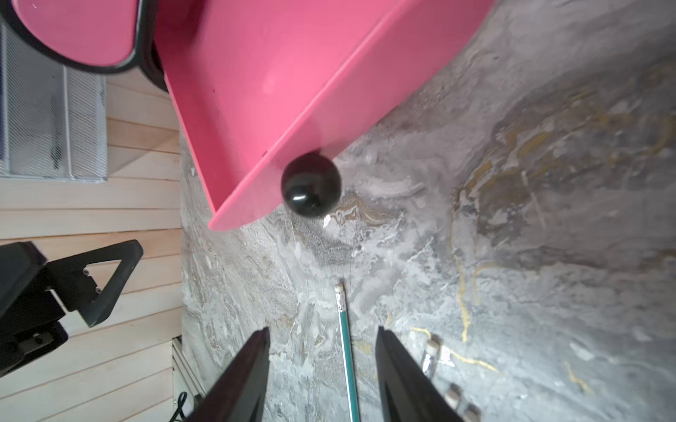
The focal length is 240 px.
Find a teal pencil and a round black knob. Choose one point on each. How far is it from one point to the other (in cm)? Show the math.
Teal pencil: pixel (353, 403), depth ≈ 18.8 cm
Round black knob: pixel (311, 176), depth ≈ 10.6 cm
Offset in the image plane ≈ 16.1 cm
Depth offset = 18.8 − 10.6 = 8.2 cm
Distance = √(offset in the image plane² + depth offset²) = √(16.1² + 8.2²) = 18.1 cm
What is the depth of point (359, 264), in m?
0.187
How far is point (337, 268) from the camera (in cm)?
20.4
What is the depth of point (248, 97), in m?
0.153
